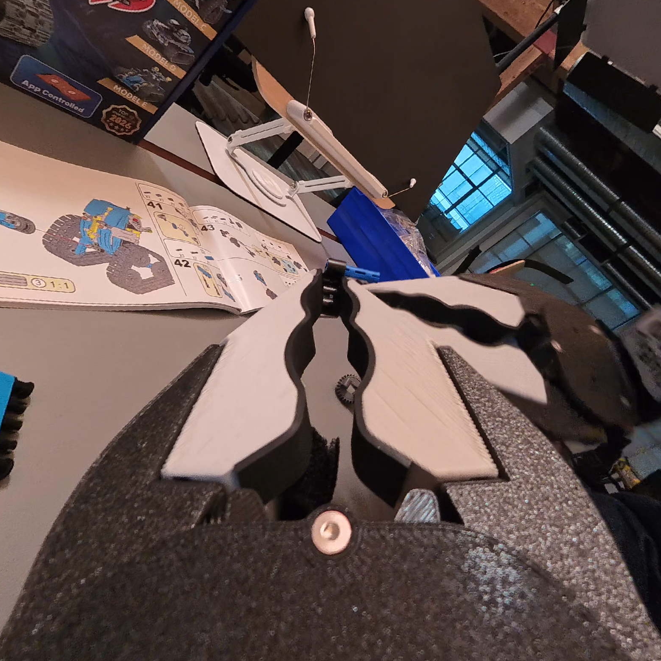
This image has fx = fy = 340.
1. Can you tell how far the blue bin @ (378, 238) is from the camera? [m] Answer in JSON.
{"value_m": 0.657}
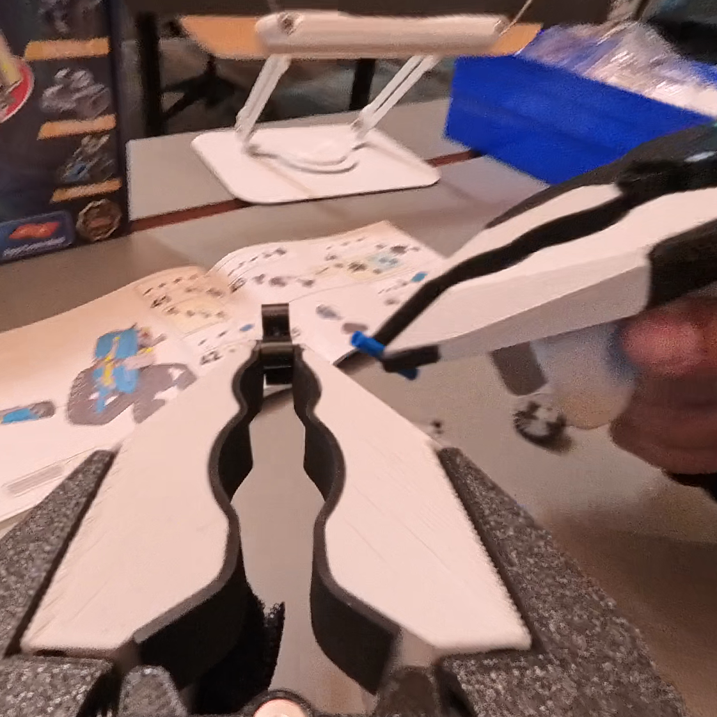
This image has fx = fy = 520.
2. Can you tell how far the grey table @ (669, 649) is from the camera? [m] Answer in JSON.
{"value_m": 0.222}
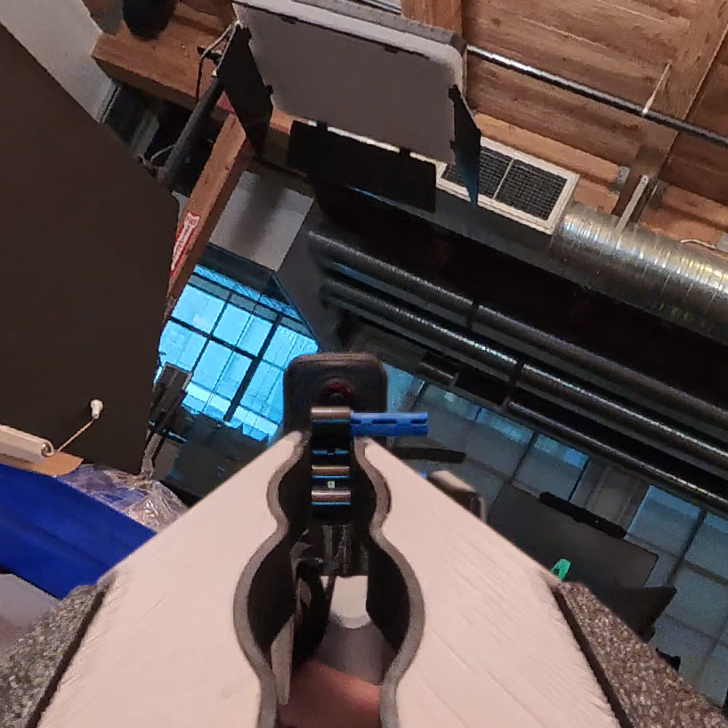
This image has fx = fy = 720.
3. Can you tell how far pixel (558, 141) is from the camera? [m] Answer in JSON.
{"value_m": 4.679}
